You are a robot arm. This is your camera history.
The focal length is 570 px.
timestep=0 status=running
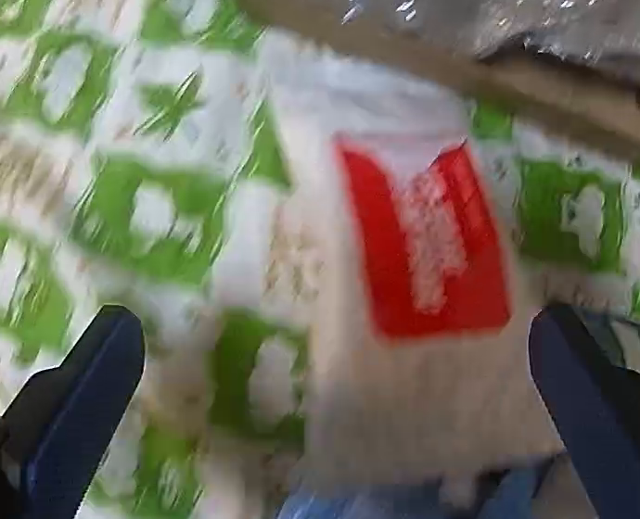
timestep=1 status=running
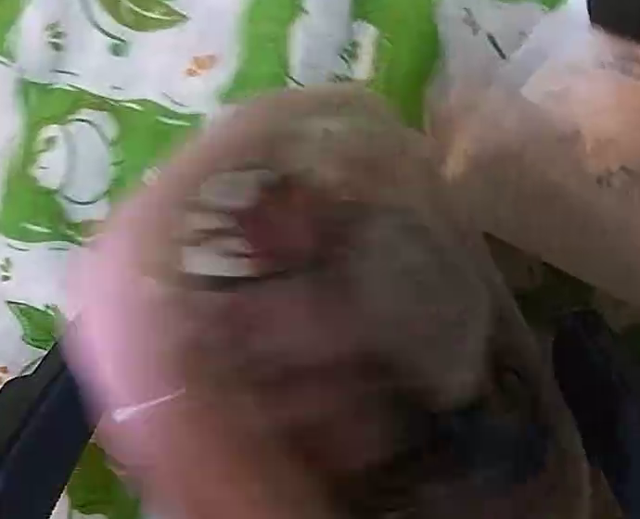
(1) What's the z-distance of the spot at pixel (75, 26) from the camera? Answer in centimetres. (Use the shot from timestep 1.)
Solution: 10.7cm
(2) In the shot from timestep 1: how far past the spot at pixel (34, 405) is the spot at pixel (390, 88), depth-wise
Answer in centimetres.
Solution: 3.4cm
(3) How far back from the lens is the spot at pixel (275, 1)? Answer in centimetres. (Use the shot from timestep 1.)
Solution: 11.0cm
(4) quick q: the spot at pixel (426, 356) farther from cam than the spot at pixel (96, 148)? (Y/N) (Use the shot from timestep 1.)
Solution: N
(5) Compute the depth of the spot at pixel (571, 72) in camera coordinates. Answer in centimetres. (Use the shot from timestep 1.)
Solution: 9.5cm
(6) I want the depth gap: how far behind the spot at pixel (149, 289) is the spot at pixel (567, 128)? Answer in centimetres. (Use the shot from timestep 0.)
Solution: 2.4cm
